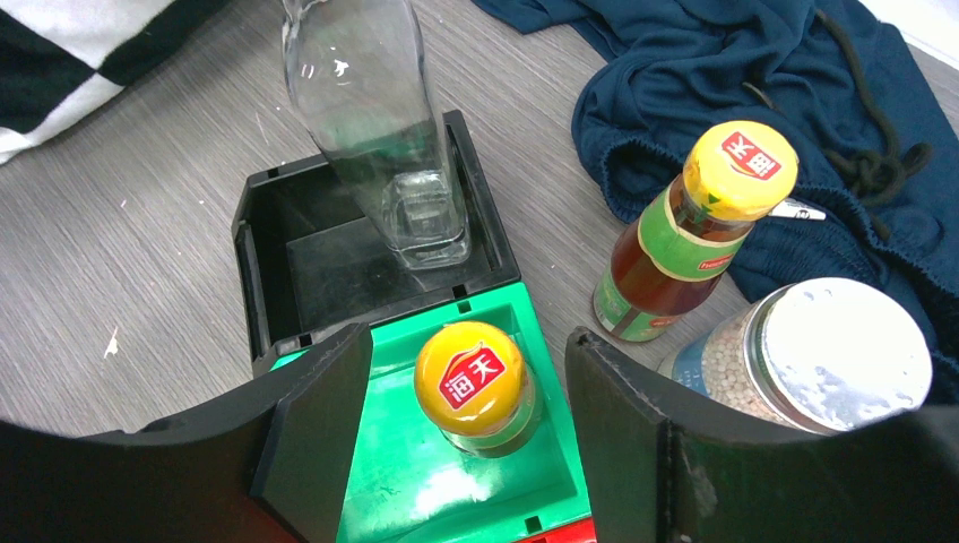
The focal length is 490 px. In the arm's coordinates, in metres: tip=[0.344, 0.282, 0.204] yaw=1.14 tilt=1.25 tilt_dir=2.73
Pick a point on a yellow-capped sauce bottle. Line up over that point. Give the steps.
Yellow-capped sauce bottle: pixel (472, 386)
Spot straight below the gripper: (463, 336)
Gap right in the picture ≈ 0.003 m
Gap up in the picture ≈ -0.015 m
Picture right, in the arm's axes = (cos(yaw), sin(yaw)) = (cos(1.14), sin(1.14)) = (0.418, 0.909)
Picture up, in the arm's axes = (-sin(yaw), cos(yaw)) = (-0.909, 0.418)
Move = gap right · picture right + gap up · picture up = 0.003 · (0.418, 0.909) + (-0.015) · (-0.909, 0.418) = (0.015, -0.004) m
New position = tip + move = (0.344, 0.282) + (0.015, -0.004) = (0.359, 0.278) m
Distance to move = √(0.015² + (-0.004)²) = 0.016 m
Lined up before moving (within 0.02 m)? 0.016 < 0.02, so yes
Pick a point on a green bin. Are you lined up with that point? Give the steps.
Green bin: pixel (389, 481)
Spot straight below the gripper: (463, 336)
Gap right in the picture ≈ -0.066 m
Gap up in the picture ≈ -0.043 m
Picture right, in the arm's axes = (cos(yaw), sin(yaw)) = (cos(1.14), sin(1.14)) = (0.418, 0.909)
Picture up, in the arm's axes = (-sin(yaw), cos(yaw)) = (-0.909, 0.418)
Move = gap right · picture right + gap up · picture up = -0.066 · (0.418, 0.909) + (-0.043) · (-0.909, 0.418) = (0.011, -0.078) m
New position = tip + move = (0.344, 0.282) + (0.011, -0.078) = (0.355, 0.204) m
Distance to move = √(0.011² + (-0.078)²) = 0.079 m
Lined up (within 0.02 m)? 0.079 ≥ 0.02, so no
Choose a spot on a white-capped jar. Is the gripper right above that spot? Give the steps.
White-capped jar: pixel (819, 362)
Spot straight below the gripper: (463, 336)
Gap right in the picture ≈ 0.123 m
Gap up in the picture ≈ -0.004 m
Picture right, in the arm's axes = (cos(yaw), sin(yaw)) = (cos(1.14), sin(1.14)) = (0.418, 0.909)
Picture up, in the arm's axes = (-sin(yaw), cos(yaw)) = (-0.909, 0.418)
Move = gap right · picture right + gap up · picture up = 0.123 · (0.418, 0.909) + (-0.004) · (-0.909, 0.418) = (0.055, 0.110) m
New position = tip + move = (0.344, 0.282) + (0.055, 0.110) = (0.399, 0.392) m
Distance to move = √(0.055² + 0.110²) = 0.123 m
Lined up (within 0.02 m)? 0.123 ≥ 0.02, so no
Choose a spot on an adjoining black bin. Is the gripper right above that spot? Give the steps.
Adjoining black bin: pixel (262, 266)
Spot straight below the gripper: (463, 336)
Gap right in the picture ≈ -0.151 m
Gap up in the picture ≈ 0.092 m
Picture right, in the arm's axes = (cos(yaw), sin(yaw)) = (cos(1.14), sin(1.14)) = (0.418, 0.909)
Picture up, in the arm's axes = (-sin(yaw), cos(yaw)) = (-0.909, 0.418)
Move = gap right · picture right + gap up · picture up = -0.151 · (0.418, 0.909) + 0.092 · (-0.909, 0.418) = (-0.147, -0.099) m
New position = tip + move = (0.344, 0.282) + (-0.147, -0.099) = (0.197, 0.183) m
Distance to move = √((-0.147)² + (-0.099)²) = 0.177 m
Lined up (within 0.02 m)? 0.177 ≥ 0.02, so no
